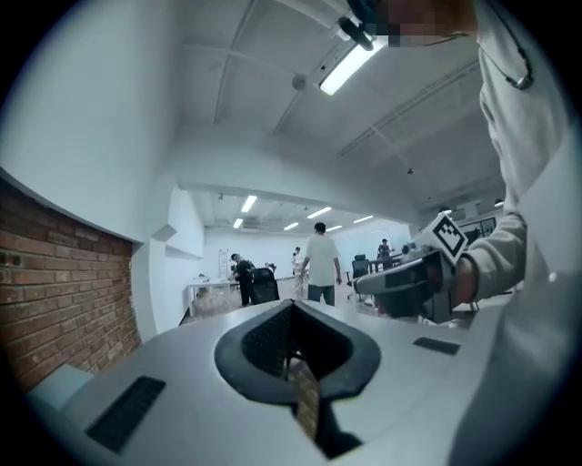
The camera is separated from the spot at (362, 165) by 3.28 m.
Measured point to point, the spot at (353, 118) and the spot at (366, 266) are 3.61 m apart.
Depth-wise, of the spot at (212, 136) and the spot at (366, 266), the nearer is the spot at (212, 136).
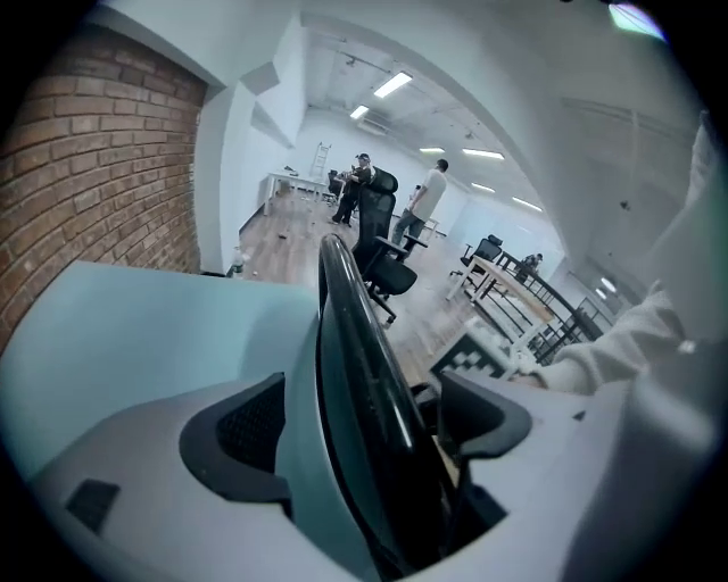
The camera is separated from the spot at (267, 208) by 2.81 m.
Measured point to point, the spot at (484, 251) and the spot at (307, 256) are 3.61 m apart.
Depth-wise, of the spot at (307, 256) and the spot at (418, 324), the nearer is the spot at (418, 324).
